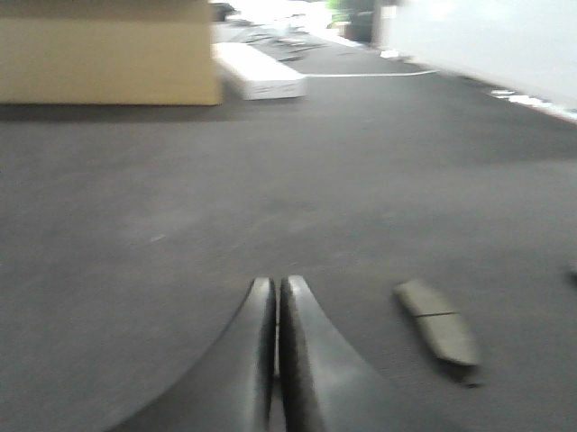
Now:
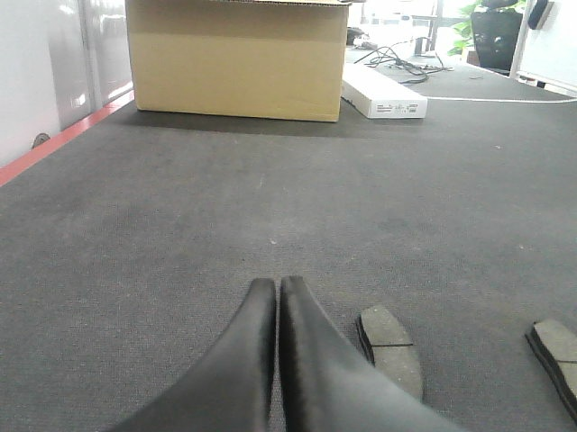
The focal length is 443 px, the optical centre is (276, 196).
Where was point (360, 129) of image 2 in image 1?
[240, 111]
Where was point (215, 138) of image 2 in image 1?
[88, 129]
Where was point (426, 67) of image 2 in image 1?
[302, 43]
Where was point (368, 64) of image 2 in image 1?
[245, 42]
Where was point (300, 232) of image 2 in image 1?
[187, 224]
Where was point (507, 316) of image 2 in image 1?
[377, 279]
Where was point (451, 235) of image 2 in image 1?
[329, 210]
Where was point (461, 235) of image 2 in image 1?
[337, 209]
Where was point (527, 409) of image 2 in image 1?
[397, 361]
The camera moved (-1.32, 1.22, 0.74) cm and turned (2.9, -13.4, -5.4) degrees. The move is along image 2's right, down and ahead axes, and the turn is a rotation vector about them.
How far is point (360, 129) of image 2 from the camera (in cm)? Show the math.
Match in image 1: (240, 111)
Lens distortion: small
With the camera's turn undone = (240, 111) rotated by (-2.9, 13.4, 5.4) degrees = (351, 135)
Shift in x = 351 - 360 = -9 px, too small to triangulate
Depth by eye ≈ 94.3 cm
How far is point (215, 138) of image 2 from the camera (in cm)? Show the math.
Match in image 1: (88, 129)
Lens distortion: small
With the camera's turn undone = (88, 129) rotated by (-2.9, 13.4, 5.4) degrees = (207, 144)
Shift in x = 207 - 215 = -8 px, too small to triangulate
Depth by eye ≈ 85.0 cm
